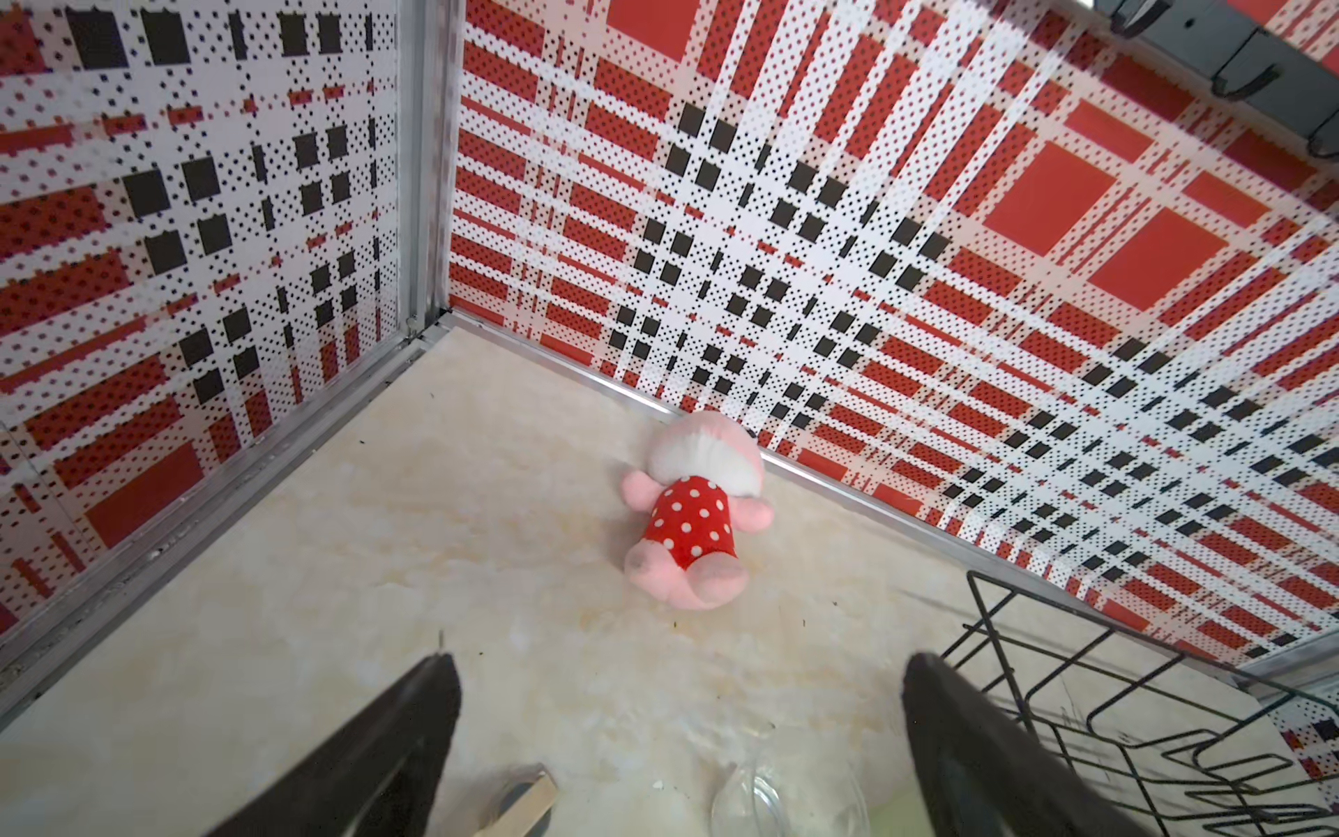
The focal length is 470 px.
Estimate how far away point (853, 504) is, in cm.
61.6
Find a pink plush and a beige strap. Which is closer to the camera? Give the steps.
Pink plush: pixel (699, 483), depth ≈ 40.8 cm
Beige strap: pixel (537, 800), depth ≈ 26.6 cm
Compare the depths: 26.6 < 40.8
Answer: beige strap
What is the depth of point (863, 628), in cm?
45.4
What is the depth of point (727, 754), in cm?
33.5
